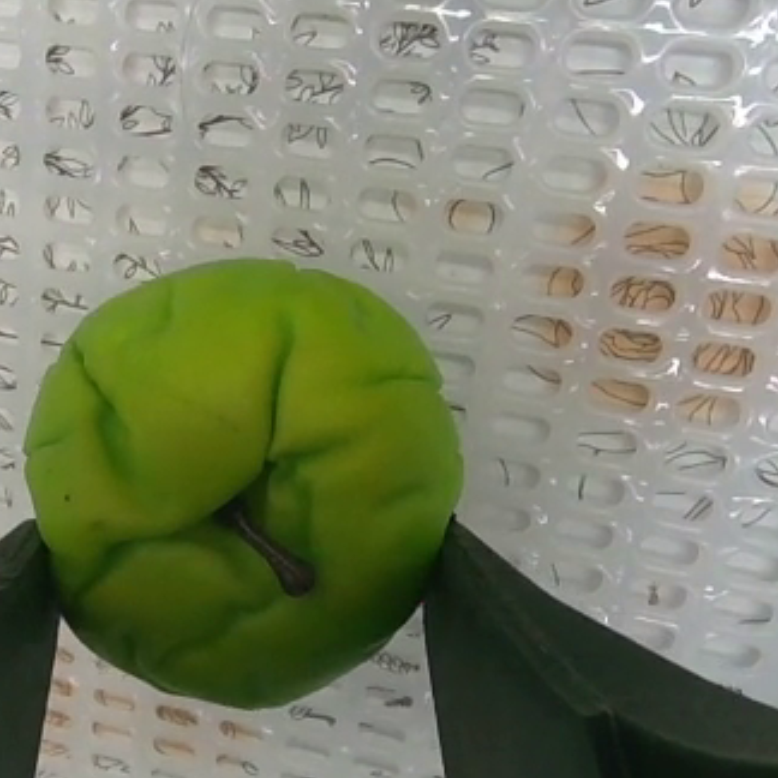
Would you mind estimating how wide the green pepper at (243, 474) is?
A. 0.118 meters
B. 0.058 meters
B. 0.058 meters
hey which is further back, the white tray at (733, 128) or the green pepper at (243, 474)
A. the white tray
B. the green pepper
A. the white tray
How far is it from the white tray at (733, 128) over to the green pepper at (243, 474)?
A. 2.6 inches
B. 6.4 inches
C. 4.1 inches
C. 4.1 inches
